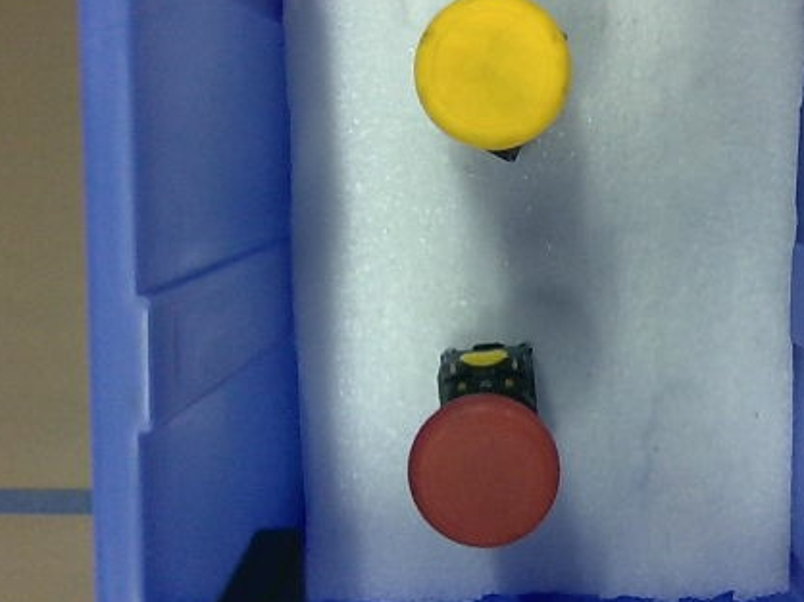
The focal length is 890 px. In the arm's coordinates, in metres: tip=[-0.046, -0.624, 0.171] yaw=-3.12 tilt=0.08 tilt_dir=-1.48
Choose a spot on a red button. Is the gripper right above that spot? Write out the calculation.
Red button: pixel (483, 456)
Spot straight below the gripper: (552, 445)
Error right in the picture ≈ -0.017 m
Error up in the picture ≈ -0.003 m
Picture right, in the arm's axes = (cos(yaw), sin(yaw)) = (cos(-3.12), sin(-3.12)) = (-1.000, -0.022)
Picture up, in the arm's axes = (-sin(yaw), cos(yaw)) = (0.022, -1.000)
Move = error right × picture right + error up × picture up = -0.017 × (-1.000, -0.022) + (-0.003) × (0.022, -1.000) = (0.017, 0.003) m
Target = tip + move = (-0.046, -0.624) + (0.017, 0.003) = (-0.029, -0.621) m
Length of the move = √(0.017² + 0.003²) = 0.017 m
Lined up (within 0.02 m)? 0.017 < 0.02, so yes
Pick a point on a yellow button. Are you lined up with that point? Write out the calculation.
Yellow button: pixel (491, 66)
Spot straight below the gripper: (552, 445)
Error right in the picture ≈ -0.013 m
Error up in the picture ≈ 0.094 m
Picture right, in the arm's axes = (cos(yaw), sin(yaw)) = (cos(-3.12), sin(-3.12)) = (-1.000, -0.022)
Picture up, in the arm's axes = (-sin(yaw), cos(yaw)) = (0.022, -1.000)
Move = error right × picture right + error up × picture up = -0.013 × (-1.000, -0.022) + 0.094 × (0.022, -1.000) = (0.015, -0.094) m
Target = tip + move = (-0.046, -0.624) + (0.015, -0.094) = (-0.031, -0.718) m
Length of the move = √(0.015² + (-0.094)²) = 0.095 m
Lined up (within 0.02 m)? 0.095 ≥ 0.02, so no
